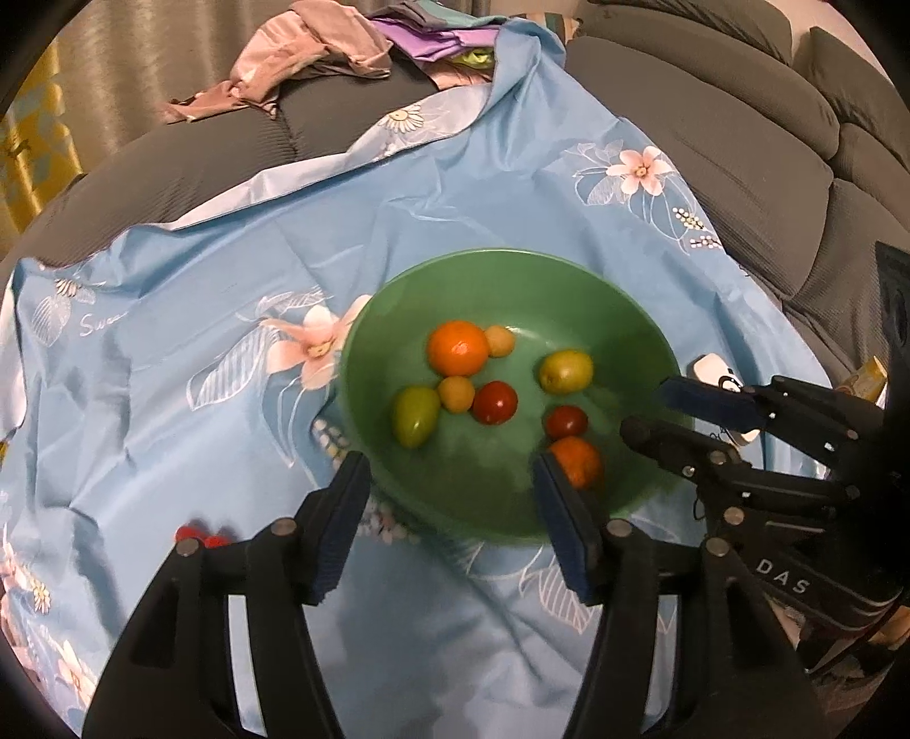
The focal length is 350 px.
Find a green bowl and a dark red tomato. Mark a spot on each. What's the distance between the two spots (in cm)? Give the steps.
Green bowl: pixel (466, 481), depth ≈ 22.5 cm
Dark red tomato: pixel (494, 406), depth ≈ 23.6 cm
Gap across the image ≈ 5.3 cm
Depth gap = 23.6 − 22.5 = 1.1 cm
Total distance = √(gap across the image² + depth gap²) = √(5.3² + 1.1²) = 5.4 cm
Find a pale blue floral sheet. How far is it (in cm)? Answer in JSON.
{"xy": [169, 368], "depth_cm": 26.1}
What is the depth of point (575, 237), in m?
0.401
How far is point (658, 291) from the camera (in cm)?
36.3
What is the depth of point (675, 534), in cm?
19.2
